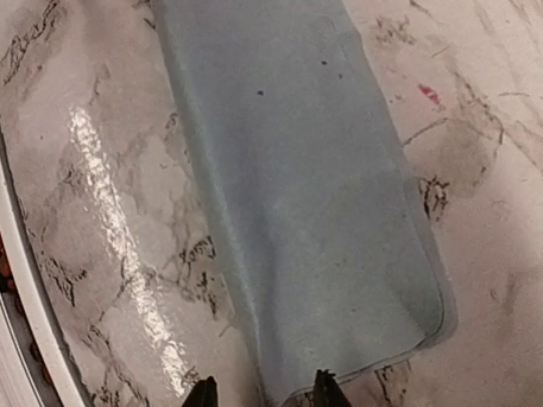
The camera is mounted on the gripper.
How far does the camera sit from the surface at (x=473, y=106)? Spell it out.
Thirteen centimetres
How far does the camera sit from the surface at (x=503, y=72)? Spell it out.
Thirteen centimetres
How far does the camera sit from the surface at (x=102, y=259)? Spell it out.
Twelve centimetres
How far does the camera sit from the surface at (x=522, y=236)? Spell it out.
Twelve centimetres
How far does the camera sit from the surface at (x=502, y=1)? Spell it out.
Fourteen centimetres
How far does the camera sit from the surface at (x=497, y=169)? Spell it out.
Thirteen centimetres
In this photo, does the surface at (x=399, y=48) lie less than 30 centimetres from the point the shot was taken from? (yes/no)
Yes
